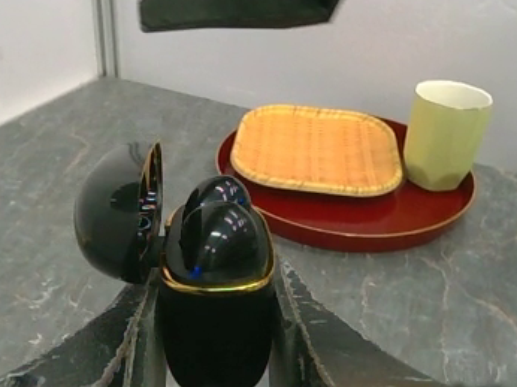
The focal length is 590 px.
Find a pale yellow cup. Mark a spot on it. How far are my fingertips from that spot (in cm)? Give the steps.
Where the fingertips would meet: at (221, 272), depth ≈ 14.9 cm
Pale yellow cup: at (450, 117), depth ≈ 62.0 cm
Forward = object depth - fingertip depth = 62.0 - 14.9 = 47.1 cm
Right of the fingertips ≈ 23.8 cm
Down from the fingertips ≈ -10.5 cm
Straight-line distance = √(forward² + right² + down²) = √(47.1² + 23.8² + (-10.5)²) = 53.8 cm
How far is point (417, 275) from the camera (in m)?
0.562
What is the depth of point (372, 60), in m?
0.808
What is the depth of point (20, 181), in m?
0.687
